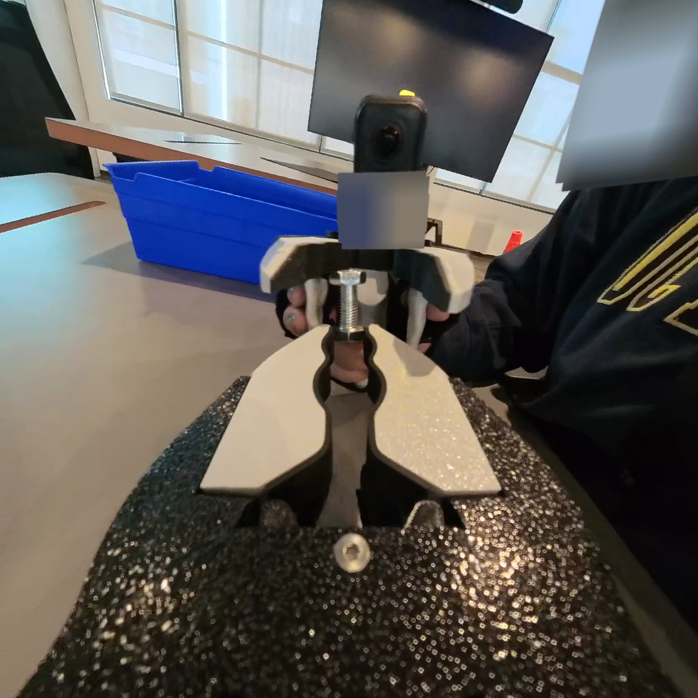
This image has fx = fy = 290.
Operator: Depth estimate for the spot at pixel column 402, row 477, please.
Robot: 6.7 cm
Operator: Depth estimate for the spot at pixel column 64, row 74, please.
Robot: 282.0 cm
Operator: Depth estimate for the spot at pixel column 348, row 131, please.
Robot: 233.7 cm
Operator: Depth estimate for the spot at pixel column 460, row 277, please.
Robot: 10.2 cm
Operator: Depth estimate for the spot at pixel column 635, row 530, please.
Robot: 18.6 cm
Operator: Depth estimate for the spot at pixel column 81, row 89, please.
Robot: 296.6 cm
